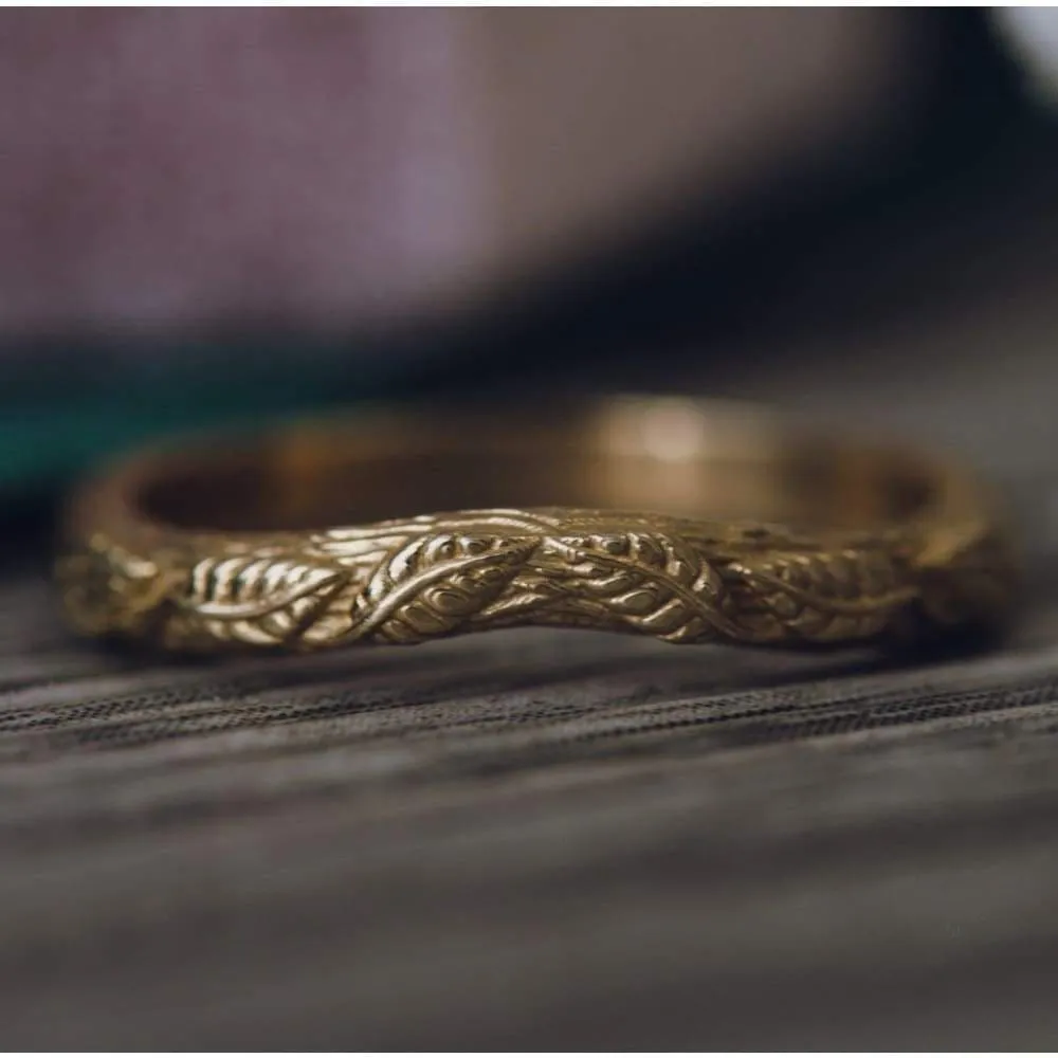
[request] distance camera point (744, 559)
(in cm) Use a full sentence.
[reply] Point (744, 559) lies at roughly 4.3 cm from the camera.
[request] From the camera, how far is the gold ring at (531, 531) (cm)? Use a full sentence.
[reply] The camera is separated from the gold ring at (531, 531) by 4.2 cm.
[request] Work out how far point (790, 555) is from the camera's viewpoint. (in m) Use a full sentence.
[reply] Point (790, 555) has a depth from the camera of 0.043 m.
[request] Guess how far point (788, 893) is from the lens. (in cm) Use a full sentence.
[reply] The range from the camera to point (788, 893) is 3.8 cm.
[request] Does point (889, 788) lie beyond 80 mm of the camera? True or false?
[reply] false
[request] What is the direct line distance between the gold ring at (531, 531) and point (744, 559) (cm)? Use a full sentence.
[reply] The 3D distance between the gold ring at (531, 531) and point (744, 559) comes to 0.4 cm.
